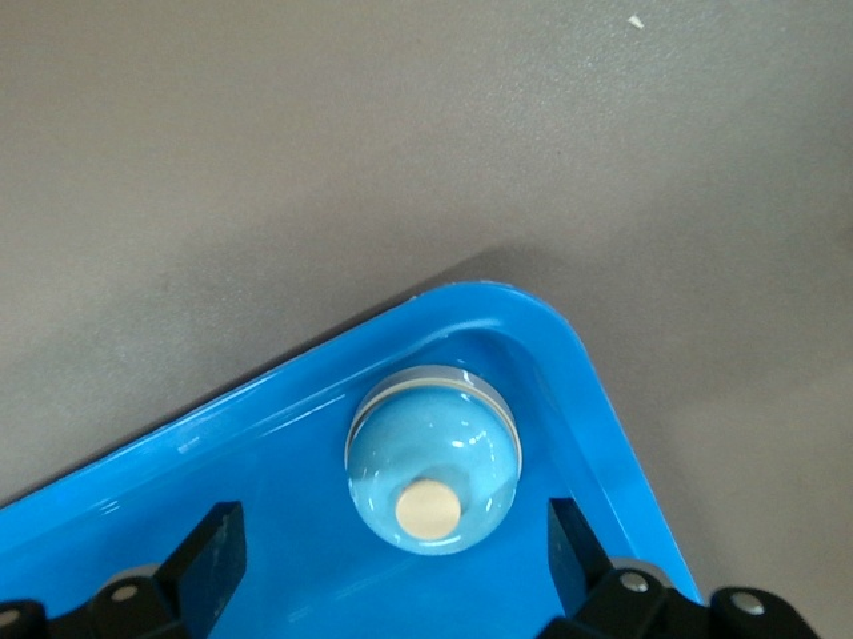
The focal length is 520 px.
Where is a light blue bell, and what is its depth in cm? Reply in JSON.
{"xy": [433, 457], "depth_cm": 16.1}
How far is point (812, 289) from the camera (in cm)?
18.1
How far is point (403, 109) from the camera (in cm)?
17.1
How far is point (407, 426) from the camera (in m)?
0.165
